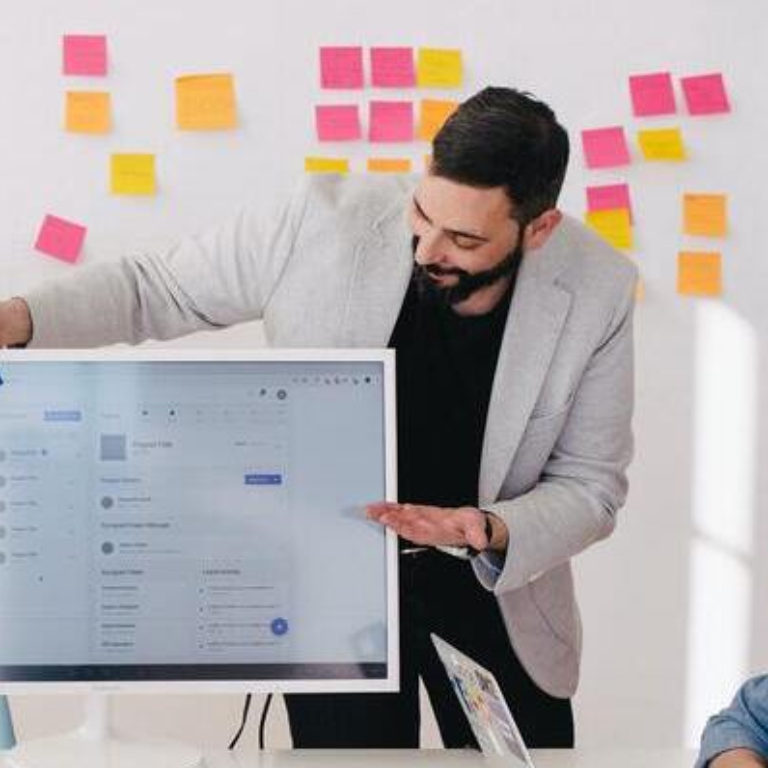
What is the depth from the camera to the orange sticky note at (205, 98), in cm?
329.3
